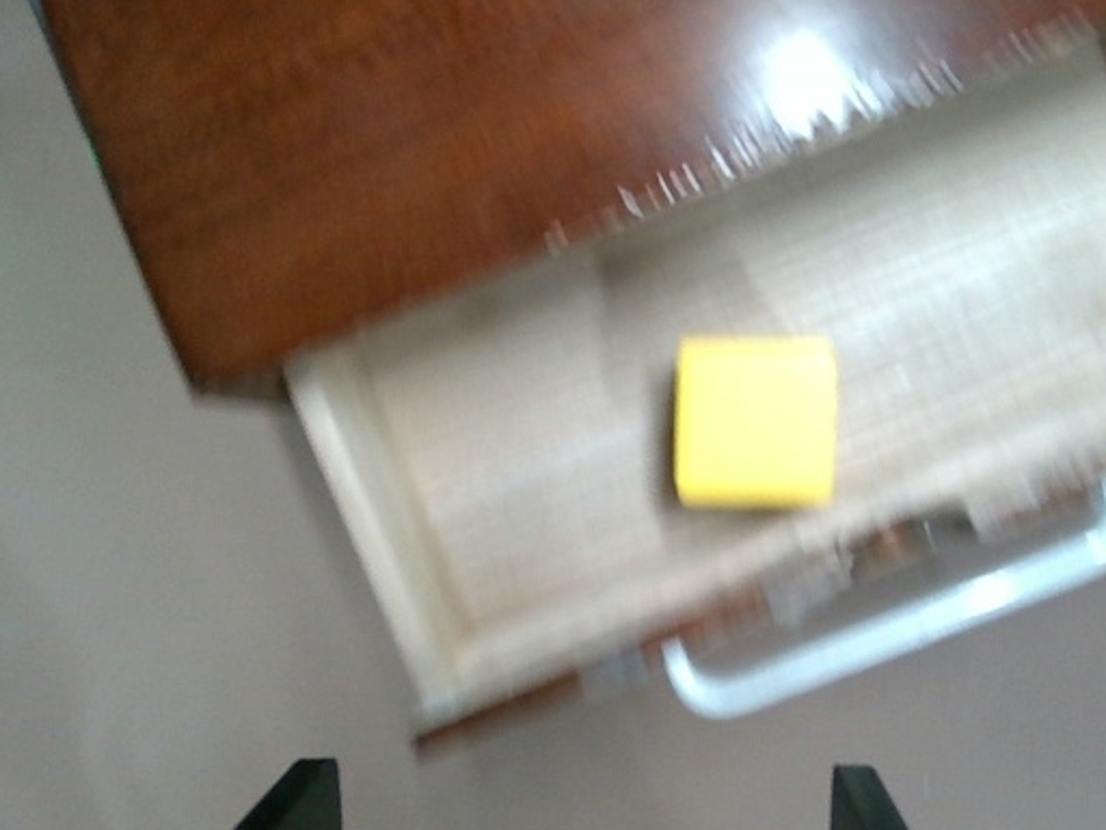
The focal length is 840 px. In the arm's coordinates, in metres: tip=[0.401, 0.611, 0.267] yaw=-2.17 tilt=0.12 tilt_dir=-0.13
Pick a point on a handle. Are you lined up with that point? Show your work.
Handle: pixel (1024, 573)
Going straight down, the gripper lands at: (631, 664)
Error right in the picture ~ 0.157 m
Error up in the picture ~ 0.019 m
Picture right, in the arm's axes = (cos(yaw), sin(yaw)) = (cos(-2.17), sin(-2.17)) = (-0.564, -0.826)
Picture up, in the arm's axes = (-sin(yaw), cos(yaw)) = (0.826, -0.564)
Move = error right * picture right + error up * picture up = 0.157 * (-0.564, -0.826) + 0.019 * (0.826, -0.564) = (-0.073, -0.140) m
Target = tip + move = (0.401, 0.611) + (-0.073, -0.140) = (0.328, 0.471) m
Distance to move = sqrt((-0.073)**2 + (-0.140)**2) = 0.158 m
Lined up (within 0.02 m)? 0.158 >= 0.02, so no
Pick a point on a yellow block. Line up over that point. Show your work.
Yellow block: pixel (757, 396)
Going straight down, the gripper lands at: (631, 664)
Error right in the picture ~ 0.042 m
Error up in the picture ~ 0.087 m
Picture right, in the arm's axes = (cos(yaw), sin(yaw)) = (cos(-2.17), sin(-2.17)) = (-0.564, -0.826)
Picture up, in the arm's axes = (-sin(yaw), cos(yaw)) = (0.826, -0.564)
Move = error right * picture right + error up * picture up = 0.042 * (-0.564, -0.826) + 0.087 * (0.826, -0.564) = (0.048, -0.084) m
Target = tip + move = (0.401, 0.611) + (0.048, -0.084) = (0.449, 0.527) m
Distance to move = sqrt(0.048**2 + (-0.084)**2) = 0.097 m
Already lined up (within 0.02 m)? 0.097 >= 0.02, so no
